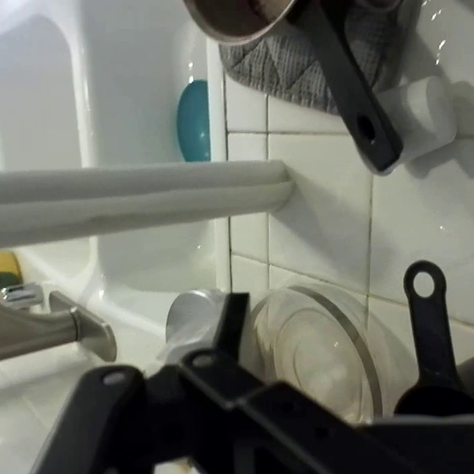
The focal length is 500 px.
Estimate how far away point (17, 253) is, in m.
1.092
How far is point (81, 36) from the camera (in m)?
0.741
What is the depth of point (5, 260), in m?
1.092
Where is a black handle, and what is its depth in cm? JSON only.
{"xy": [430, 323], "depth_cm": 26.8}
